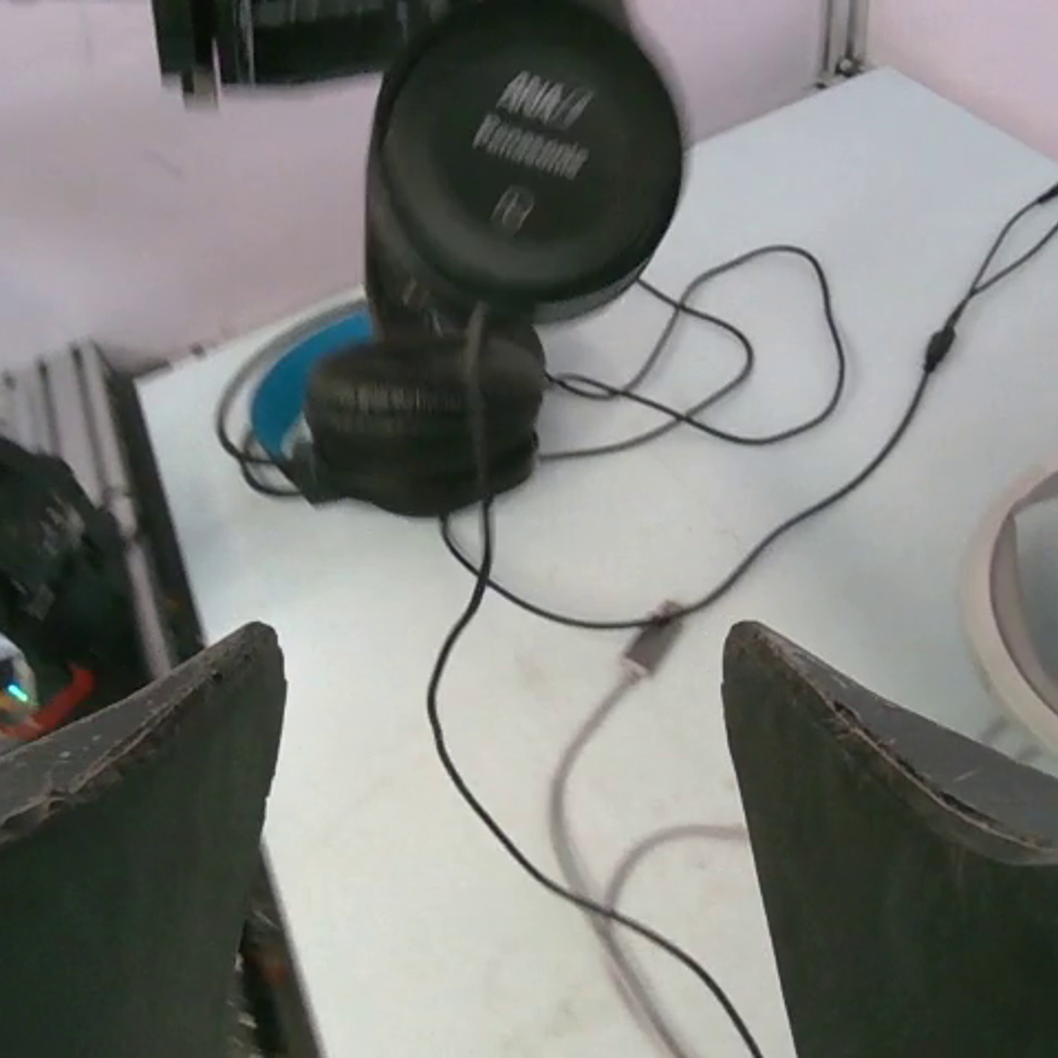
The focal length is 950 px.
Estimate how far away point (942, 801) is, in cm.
7.8
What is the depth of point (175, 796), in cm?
10.0
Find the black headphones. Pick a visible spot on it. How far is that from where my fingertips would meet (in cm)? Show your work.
Where the fingertips would meet: pixel (499, 644), depth ≈ 14.9 cm
Black headphones: pixel (525, 155), depth ≈ 19.5 cm
Forward = object depth − fingertip depth = 19.5 − 14.9 = 4.6 cm
Right of the fingertips ≈ 0.5 cm
Down from the fingertips ≈ -9.5 cm
Distance = √(forward² + right² + down²) = √(4.6² + 0.5² + (-9.5)²) = 10.6 cm
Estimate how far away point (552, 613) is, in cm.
54.8
